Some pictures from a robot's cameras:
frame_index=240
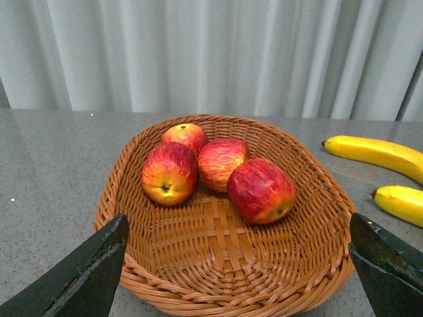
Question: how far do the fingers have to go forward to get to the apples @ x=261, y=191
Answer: 136 millimetres

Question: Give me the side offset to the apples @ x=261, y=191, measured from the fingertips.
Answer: right by 41 millimetres

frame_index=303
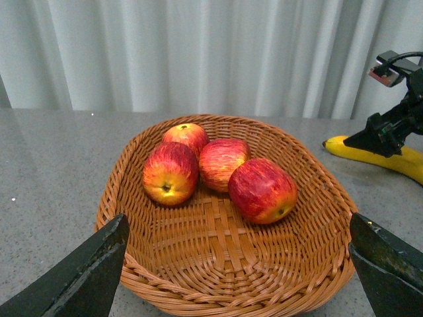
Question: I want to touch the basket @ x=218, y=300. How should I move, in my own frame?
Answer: left by 5 millimetres, down by 80 millimetres and forward by 16 millimetres

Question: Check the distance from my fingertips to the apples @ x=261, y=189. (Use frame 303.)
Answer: 168 millimetres

